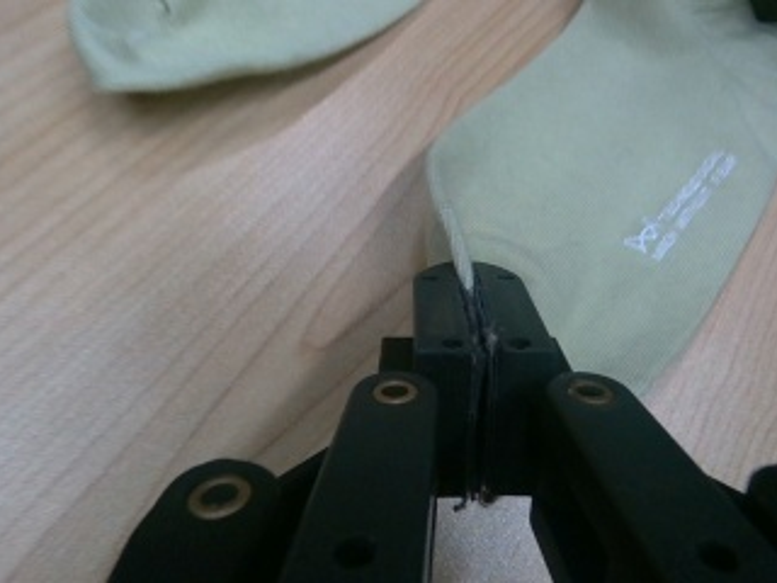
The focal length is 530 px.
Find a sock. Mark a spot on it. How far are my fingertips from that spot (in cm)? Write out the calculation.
Where the fingertips would meet: pixel (457, 327), depth ≈ 11.4 cm
Sock: pixel (603, 173), depth ≈ 14.0 cm
Ahead = object depth - fingertip depth = 14.0 - 11.4 = 2.6 cm
Right of the fingertips ≈ 4.1 cm
Down from the fingertips ≈ -3.9 cm
Total distance = √(ahead² + right² + down²) = √(2.6² + 4.1² + (-3.9)²) = 6.2 cm
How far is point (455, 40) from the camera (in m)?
0.15
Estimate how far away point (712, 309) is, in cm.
13.2
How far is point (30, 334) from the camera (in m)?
0.10
